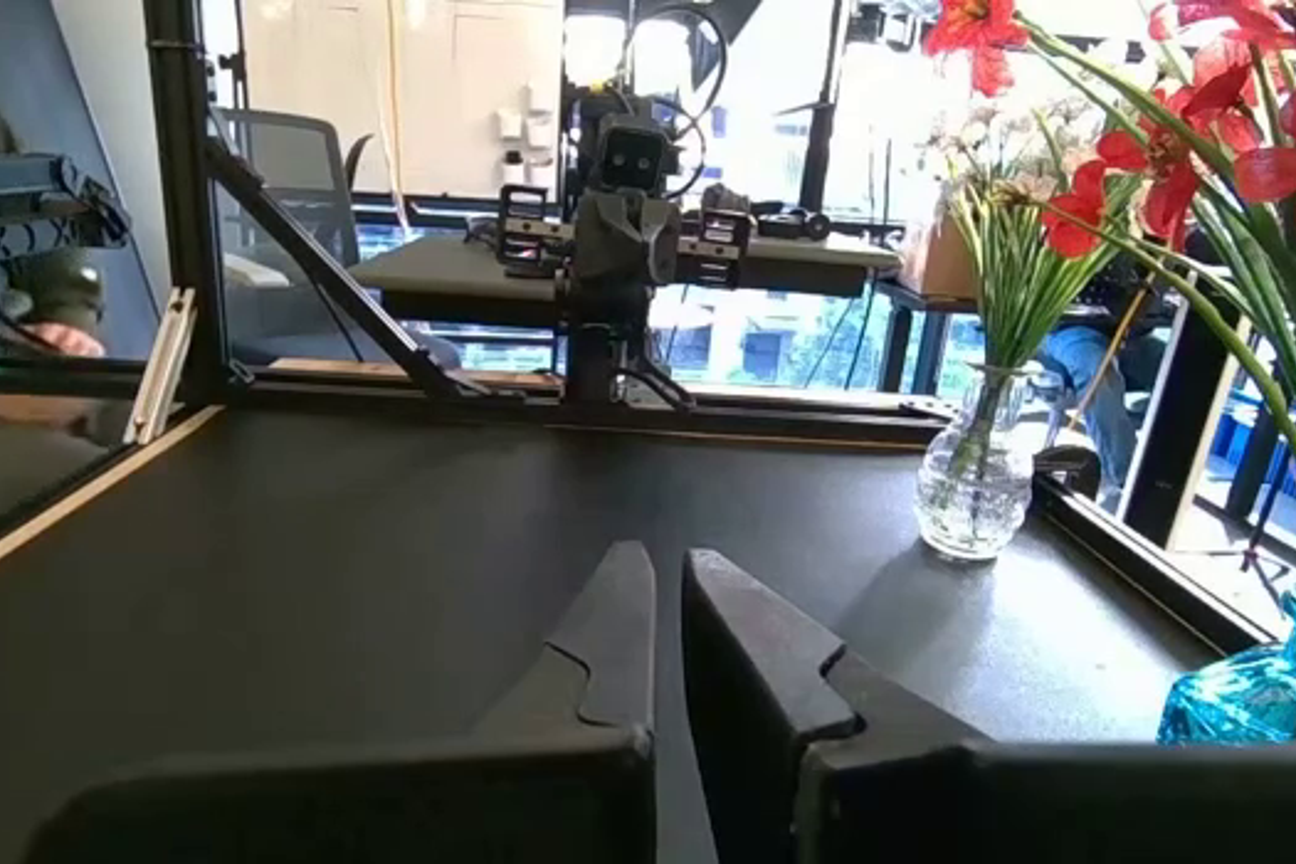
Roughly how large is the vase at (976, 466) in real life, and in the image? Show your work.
Actual size ≈ 13.1 cm
Edge pixels: (966, 559), (987, 368)
Size in pixels = √((987 − 966)² + (559 − 368)²) = 192 px
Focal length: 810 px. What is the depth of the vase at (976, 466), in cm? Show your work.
Distance from the camera = focal length × actual size / size in pixels = 810 × 13.1 / 192 = 55.3 cm
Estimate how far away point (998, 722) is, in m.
0.385
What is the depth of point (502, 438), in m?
0.719
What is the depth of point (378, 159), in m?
3.323
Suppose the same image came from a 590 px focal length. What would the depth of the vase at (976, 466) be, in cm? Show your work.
Distance from the camera = focal length × actual size / size in pixels = 590 × 13.1 / 192 = 40.3 cm
